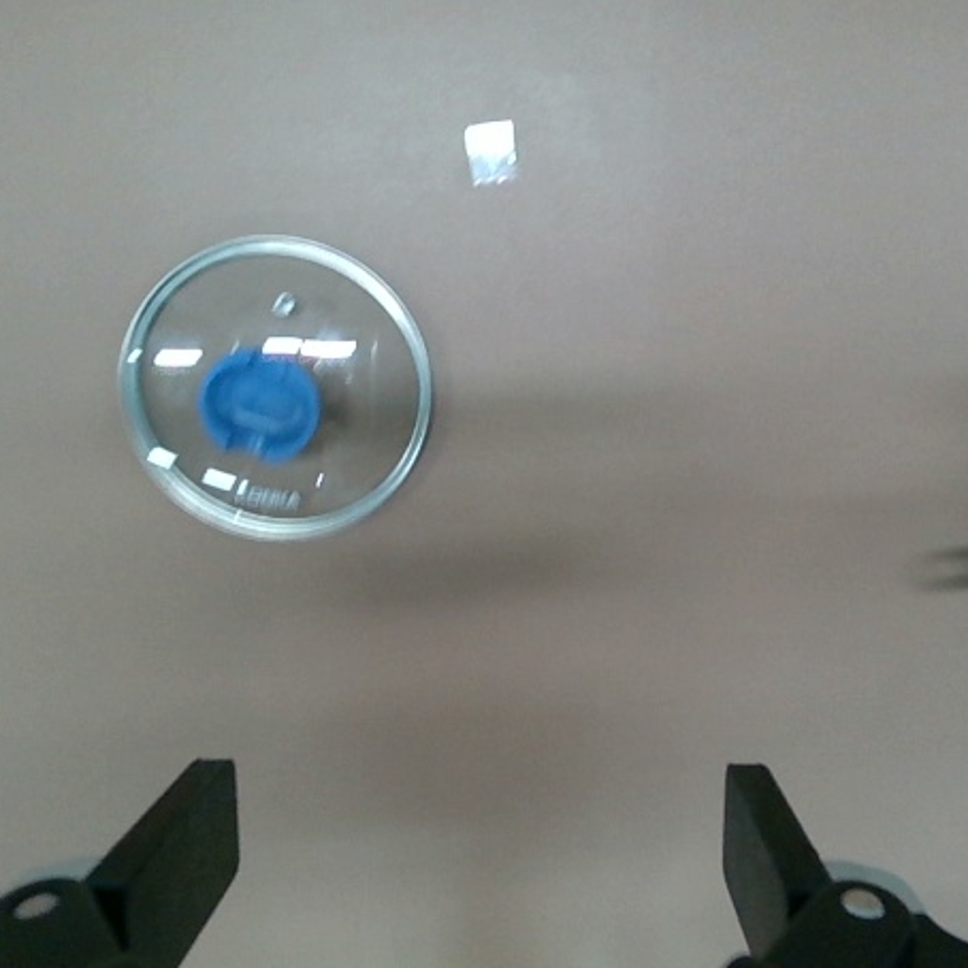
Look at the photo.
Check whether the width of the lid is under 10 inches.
Yes.

